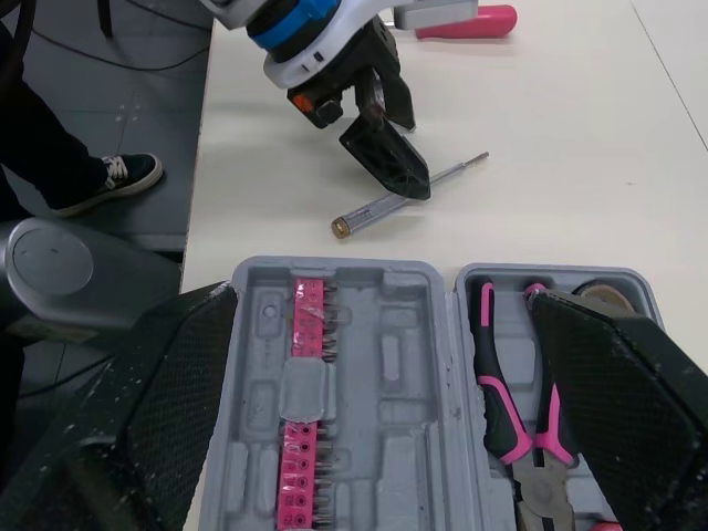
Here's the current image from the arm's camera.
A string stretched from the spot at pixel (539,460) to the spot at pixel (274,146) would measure 25 cm.
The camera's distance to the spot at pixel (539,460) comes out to 22 cm.
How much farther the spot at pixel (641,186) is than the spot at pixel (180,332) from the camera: 24 cm.
